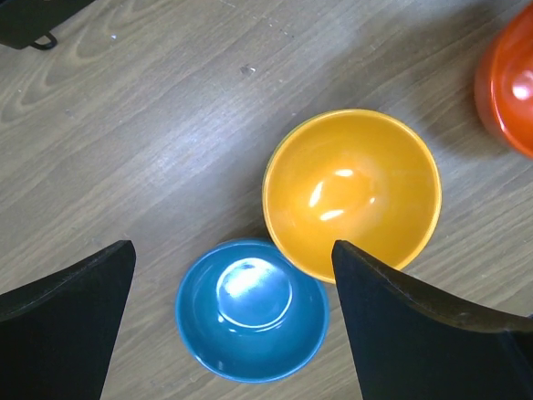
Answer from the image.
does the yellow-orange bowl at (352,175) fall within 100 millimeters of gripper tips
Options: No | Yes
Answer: No
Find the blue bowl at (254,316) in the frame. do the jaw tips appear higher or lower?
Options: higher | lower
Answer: higher
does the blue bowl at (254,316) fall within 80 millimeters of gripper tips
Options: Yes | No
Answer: No
